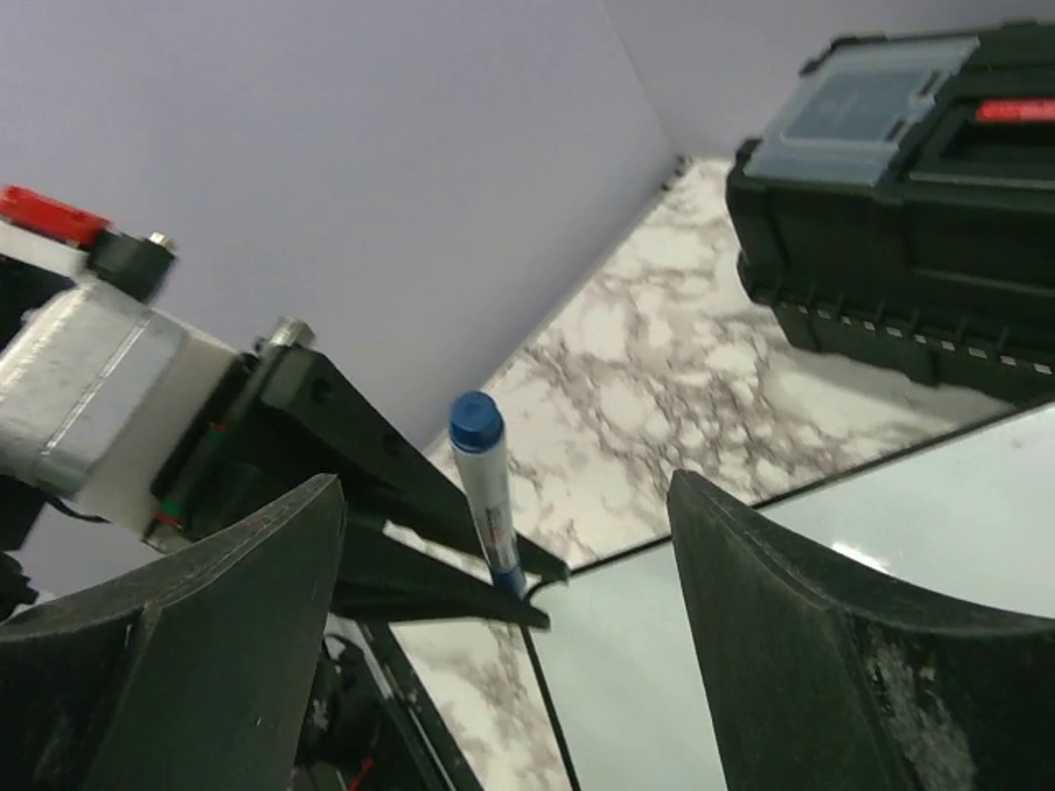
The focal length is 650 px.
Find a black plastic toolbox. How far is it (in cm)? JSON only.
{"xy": [892, 198], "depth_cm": 40.4}
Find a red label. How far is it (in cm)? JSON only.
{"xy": [998, 111], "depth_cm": 39.9}
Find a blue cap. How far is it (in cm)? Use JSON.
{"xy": [478, 424], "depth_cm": 11.6}
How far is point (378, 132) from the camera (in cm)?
70.4
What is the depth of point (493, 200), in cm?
81.0
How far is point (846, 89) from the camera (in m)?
0.481
